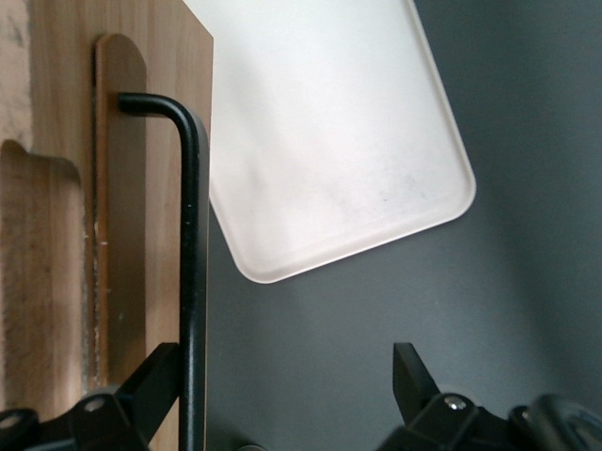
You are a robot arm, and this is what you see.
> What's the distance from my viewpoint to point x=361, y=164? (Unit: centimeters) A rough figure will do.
40
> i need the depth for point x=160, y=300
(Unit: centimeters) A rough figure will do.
17
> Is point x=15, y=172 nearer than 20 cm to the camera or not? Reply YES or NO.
YES
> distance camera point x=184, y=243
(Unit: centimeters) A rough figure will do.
14
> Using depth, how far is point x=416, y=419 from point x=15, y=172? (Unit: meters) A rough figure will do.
0.14
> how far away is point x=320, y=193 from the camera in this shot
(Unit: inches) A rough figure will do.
16
